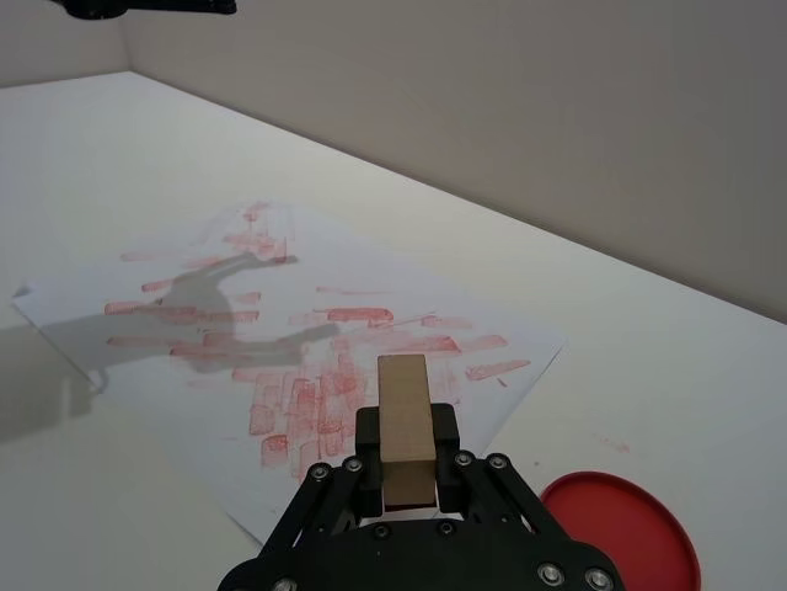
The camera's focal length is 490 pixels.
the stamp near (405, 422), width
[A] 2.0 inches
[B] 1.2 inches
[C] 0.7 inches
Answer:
C
